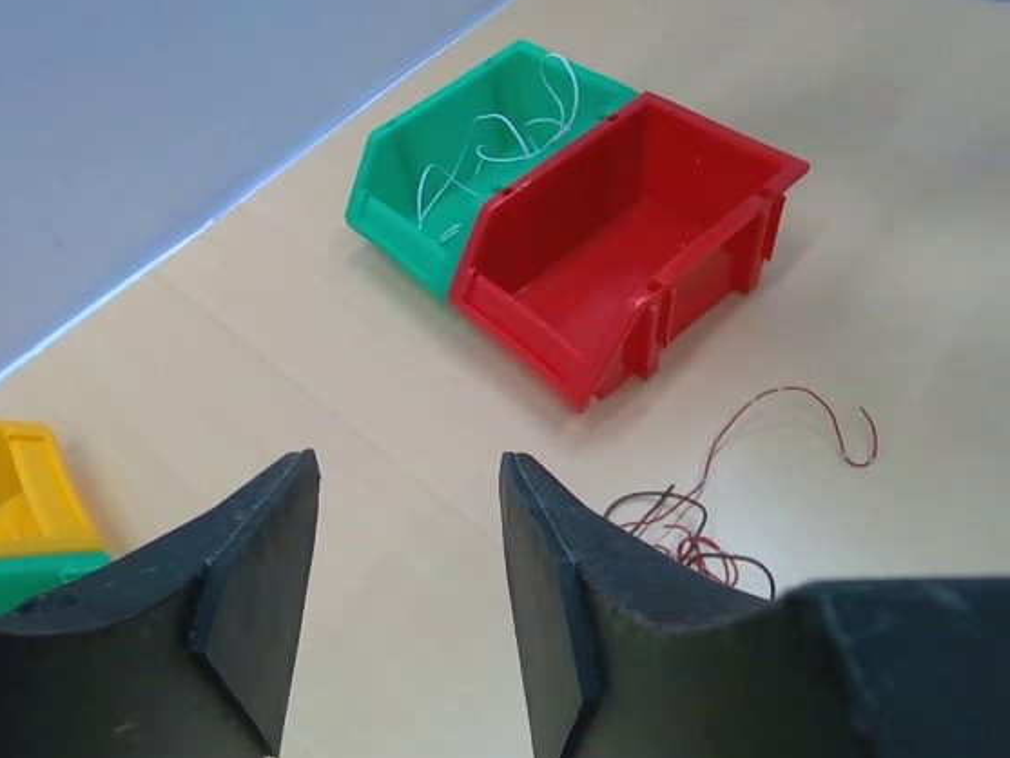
the red bin near [613, 245] - width (centimetres):
13
the red bin near [613, 245] actual length (centimetres):
18
measured depth of the red bin near [613, 245] (centimetres):
48
straight-line distance the red bin near [613, 245] to the green plastic bin near [456, 133] (centimetres):
14
